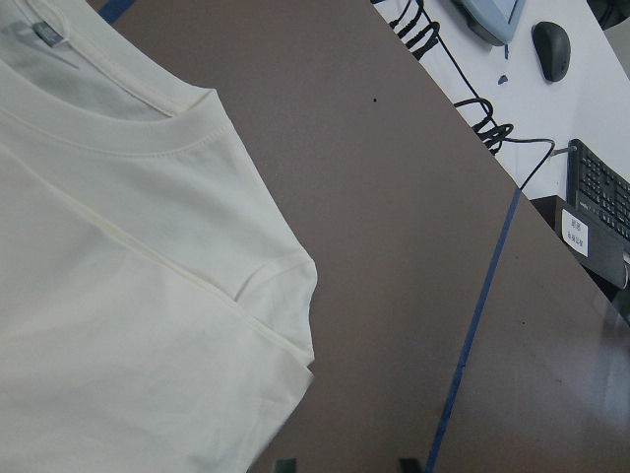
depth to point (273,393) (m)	0.308
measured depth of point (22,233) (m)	0.232
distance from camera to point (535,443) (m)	0.481
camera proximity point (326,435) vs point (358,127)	point (326,435)
